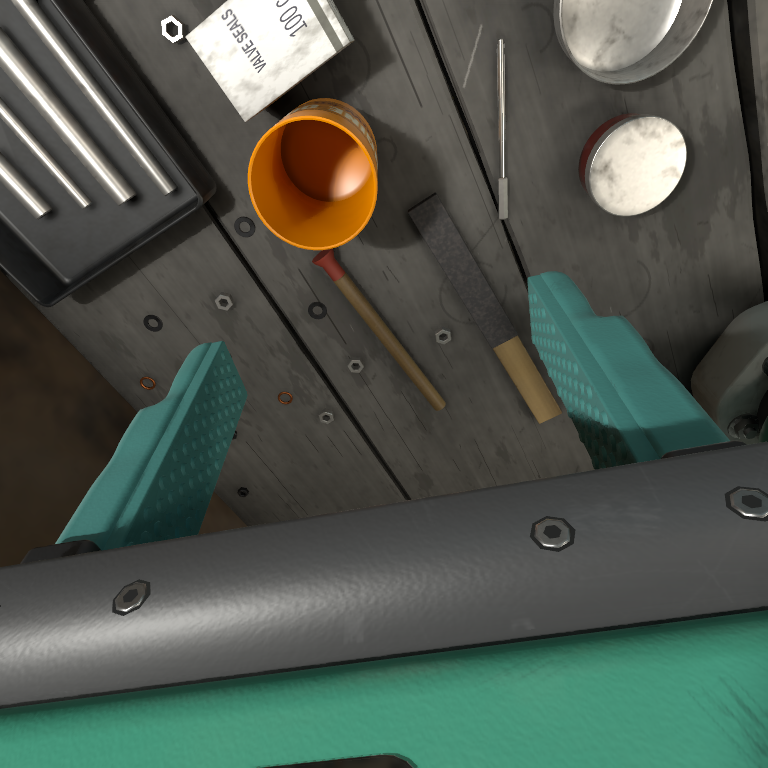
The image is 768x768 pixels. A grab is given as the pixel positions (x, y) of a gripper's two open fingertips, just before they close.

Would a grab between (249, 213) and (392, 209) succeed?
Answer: Yes

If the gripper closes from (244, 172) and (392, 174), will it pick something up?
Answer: Yes

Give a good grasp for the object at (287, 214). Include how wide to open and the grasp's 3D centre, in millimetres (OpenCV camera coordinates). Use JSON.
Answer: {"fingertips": [[247, 136], [384, 210]], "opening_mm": 90, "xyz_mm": [-40, -126, 319]}

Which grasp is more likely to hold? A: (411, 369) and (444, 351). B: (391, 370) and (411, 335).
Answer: B

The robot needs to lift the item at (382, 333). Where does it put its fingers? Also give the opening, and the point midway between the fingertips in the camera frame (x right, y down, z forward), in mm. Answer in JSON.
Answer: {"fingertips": [[371, 344], [403, 323]], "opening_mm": 34, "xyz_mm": [3, -43, 455]}

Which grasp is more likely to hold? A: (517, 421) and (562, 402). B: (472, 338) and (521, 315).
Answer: B

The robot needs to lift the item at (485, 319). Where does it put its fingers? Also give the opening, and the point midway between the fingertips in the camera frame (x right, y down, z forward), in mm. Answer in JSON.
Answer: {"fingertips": [[468, 334], [519, 307]], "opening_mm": 48, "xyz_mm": [93, -54, 450]}

